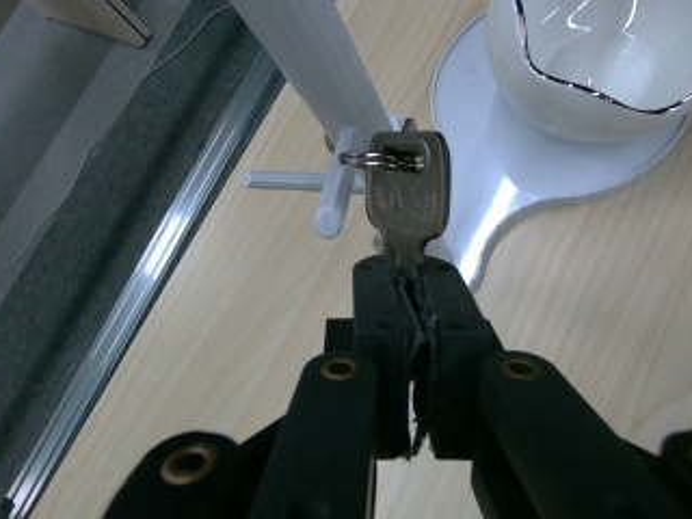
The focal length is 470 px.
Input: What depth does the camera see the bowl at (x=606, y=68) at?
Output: 0.310 meters
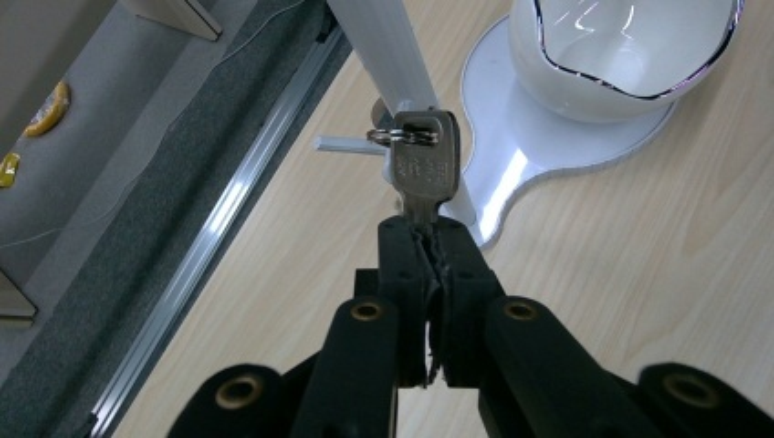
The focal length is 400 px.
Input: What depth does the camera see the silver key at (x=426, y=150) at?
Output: 0.107 meters
